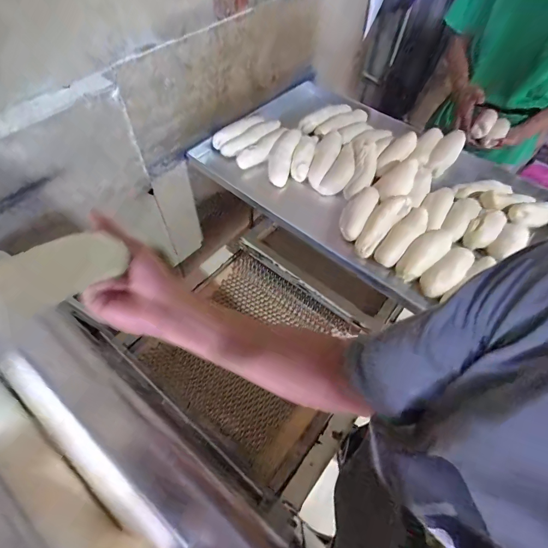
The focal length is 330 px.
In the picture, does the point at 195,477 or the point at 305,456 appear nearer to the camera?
the point at 195,477

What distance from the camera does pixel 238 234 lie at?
93.3cm

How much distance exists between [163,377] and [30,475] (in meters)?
0.269

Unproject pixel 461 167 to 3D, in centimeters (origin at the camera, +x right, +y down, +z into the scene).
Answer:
(45.3, -25.8, 79.1)

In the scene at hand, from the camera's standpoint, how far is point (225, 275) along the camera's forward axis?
846mm

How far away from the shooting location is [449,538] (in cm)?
22.0

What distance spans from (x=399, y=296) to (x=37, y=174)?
2.054 ft

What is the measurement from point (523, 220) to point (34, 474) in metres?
0.875

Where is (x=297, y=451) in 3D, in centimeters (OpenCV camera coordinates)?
(4.5, 33.3, 61.6)

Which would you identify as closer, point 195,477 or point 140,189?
point 195,477

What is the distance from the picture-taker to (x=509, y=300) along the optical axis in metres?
0.229

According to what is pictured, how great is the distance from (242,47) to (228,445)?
0.800 meters

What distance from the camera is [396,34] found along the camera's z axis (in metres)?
1.854

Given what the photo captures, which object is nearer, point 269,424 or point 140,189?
point 269,424

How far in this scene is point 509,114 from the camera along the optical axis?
3.273 ft

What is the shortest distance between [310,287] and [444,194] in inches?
13.75

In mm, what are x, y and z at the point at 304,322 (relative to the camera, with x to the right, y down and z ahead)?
(71, 112, 752)

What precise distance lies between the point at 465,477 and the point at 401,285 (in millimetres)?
400

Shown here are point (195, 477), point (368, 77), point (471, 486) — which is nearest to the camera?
point (471, 486)

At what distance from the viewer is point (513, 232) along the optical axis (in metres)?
0.652

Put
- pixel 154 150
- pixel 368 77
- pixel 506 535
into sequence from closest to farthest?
pixel 506 535 < pixel 154 150 < pixel 368 77

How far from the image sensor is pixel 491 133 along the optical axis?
104.0 cm

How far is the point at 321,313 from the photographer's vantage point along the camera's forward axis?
74.0 centimetres
